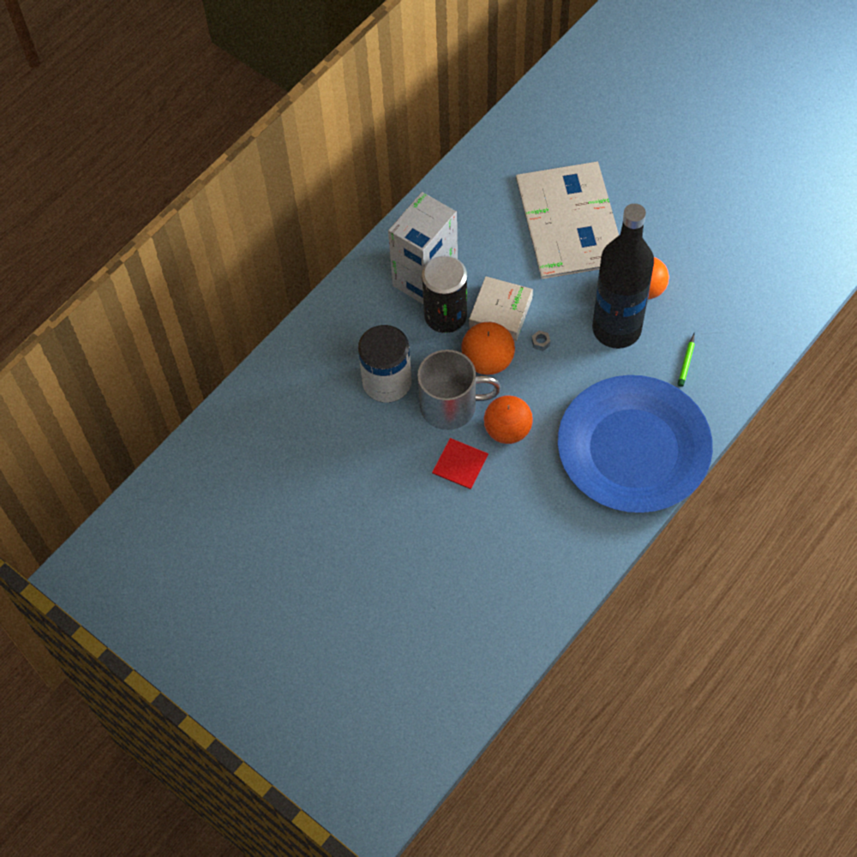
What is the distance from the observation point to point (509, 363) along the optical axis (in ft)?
7.630

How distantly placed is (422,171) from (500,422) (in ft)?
2.816

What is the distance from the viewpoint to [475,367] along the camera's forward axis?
2315 millimetres

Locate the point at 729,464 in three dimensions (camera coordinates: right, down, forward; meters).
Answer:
(0.605, 0.073, 3.134)

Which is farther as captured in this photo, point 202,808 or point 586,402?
point 202,808

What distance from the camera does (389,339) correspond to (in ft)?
7.415

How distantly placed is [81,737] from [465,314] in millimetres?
1157

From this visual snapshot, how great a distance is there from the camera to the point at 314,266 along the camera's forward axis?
2.811m

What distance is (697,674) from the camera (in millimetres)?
2936

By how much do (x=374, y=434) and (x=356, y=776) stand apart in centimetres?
51.3

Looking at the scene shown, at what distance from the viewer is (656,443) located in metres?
2.290

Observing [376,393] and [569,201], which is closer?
[376,393]

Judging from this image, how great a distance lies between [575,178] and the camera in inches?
98.68

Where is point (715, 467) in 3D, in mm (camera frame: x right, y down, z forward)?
(575, 78, 3133)

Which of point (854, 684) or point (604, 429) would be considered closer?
point (604, 429)

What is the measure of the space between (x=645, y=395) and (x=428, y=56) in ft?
2.555

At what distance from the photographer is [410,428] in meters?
2.316
